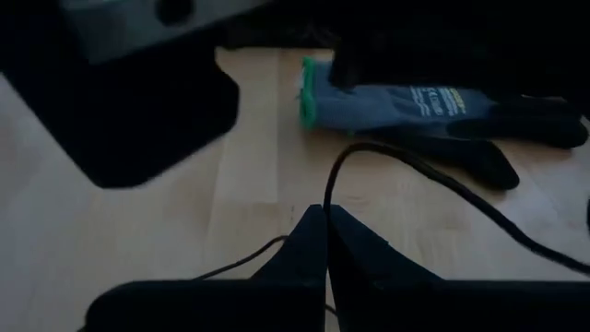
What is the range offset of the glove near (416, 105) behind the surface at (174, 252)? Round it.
7 cm
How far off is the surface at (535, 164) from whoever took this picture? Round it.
24 cm
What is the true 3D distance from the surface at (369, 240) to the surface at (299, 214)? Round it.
12 cm
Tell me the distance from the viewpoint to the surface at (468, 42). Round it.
8 cm
